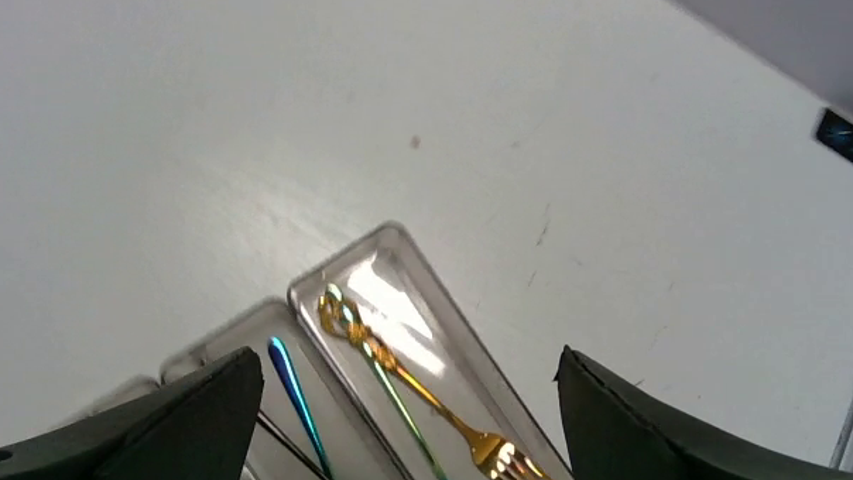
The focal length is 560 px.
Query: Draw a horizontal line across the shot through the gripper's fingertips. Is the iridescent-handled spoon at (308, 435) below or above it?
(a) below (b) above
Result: (a) below
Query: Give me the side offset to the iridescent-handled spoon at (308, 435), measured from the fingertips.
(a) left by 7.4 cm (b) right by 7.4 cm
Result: (a) left by 7.4 cm
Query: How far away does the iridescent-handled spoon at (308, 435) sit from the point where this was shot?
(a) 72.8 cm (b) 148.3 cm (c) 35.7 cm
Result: (c) 35.7 cm
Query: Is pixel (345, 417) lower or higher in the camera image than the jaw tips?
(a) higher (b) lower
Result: (b) lower
